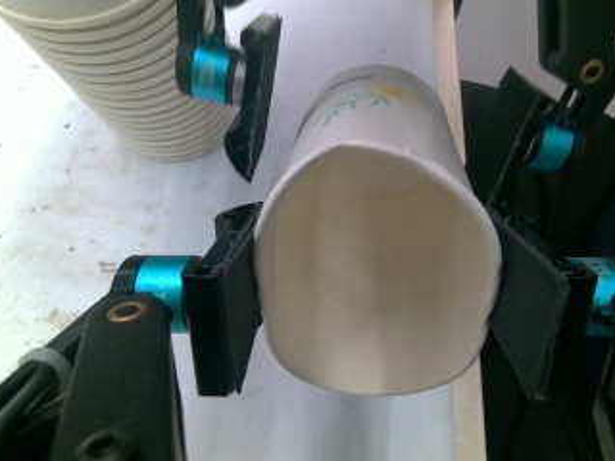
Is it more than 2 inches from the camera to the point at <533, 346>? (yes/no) Yes.
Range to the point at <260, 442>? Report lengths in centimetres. 18.1
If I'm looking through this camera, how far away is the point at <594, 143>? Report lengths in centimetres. 31.8
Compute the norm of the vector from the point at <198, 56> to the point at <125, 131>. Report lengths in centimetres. 10.8
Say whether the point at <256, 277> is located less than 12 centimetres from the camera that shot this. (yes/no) Yes.
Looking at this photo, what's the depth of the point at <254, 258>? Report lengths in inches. 3.5
